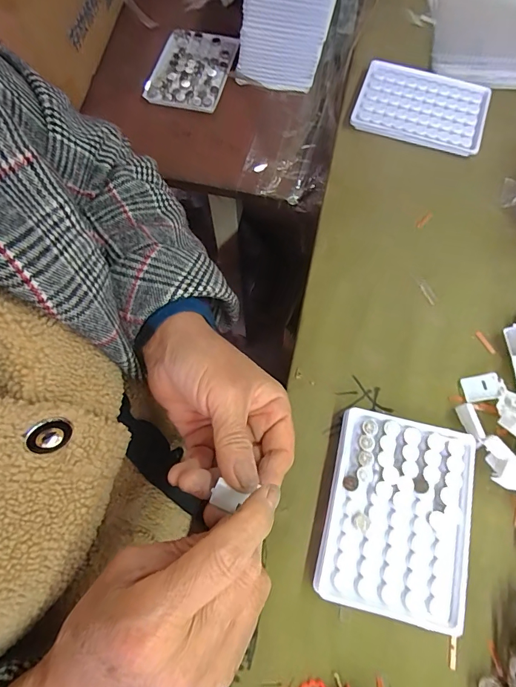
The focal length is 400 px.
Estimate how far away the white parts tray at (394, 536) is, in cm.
28.2
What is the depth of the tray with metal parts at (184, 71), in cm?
50.0
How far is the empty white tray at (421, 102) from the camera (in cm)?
41.5
